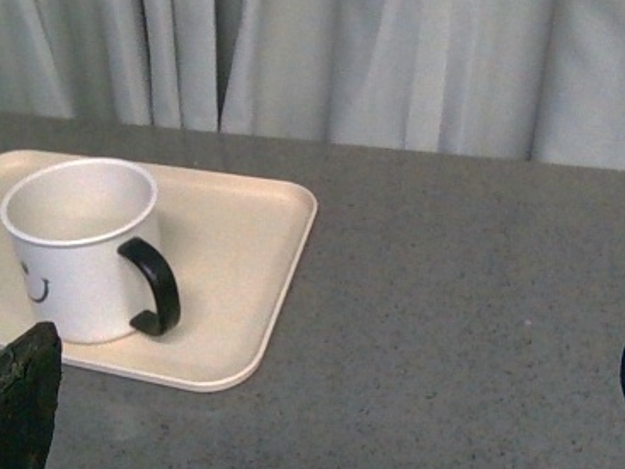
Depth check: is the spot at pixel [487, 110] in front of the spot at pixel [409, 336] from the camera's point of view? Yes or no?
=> no
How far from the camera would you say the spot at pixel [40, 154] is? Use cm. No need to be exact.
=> 63
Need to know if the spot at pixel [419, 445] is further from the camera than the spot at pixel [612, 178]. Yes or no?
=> no
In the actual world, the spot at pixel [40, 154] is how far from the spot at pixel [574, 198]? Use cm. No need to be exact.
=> 49
